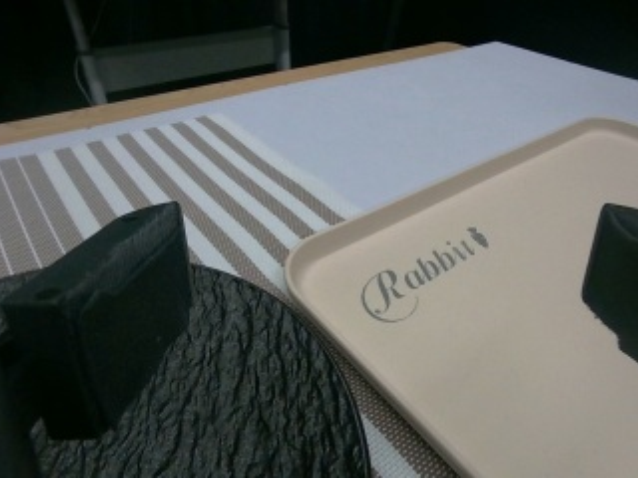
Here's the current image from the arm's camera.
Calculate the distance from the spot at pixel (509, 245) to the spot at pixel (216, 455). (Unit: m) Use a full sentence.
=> The actual distance between the spot at pixel (509, 245) and the spot at pixel (216, 455) is close to 0.198 metres.
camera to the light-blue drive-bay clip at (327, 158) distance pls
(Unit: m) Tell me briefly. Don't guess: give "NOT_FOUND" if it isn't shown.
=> NOT_FOUND
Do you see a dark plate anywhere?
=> Yes.
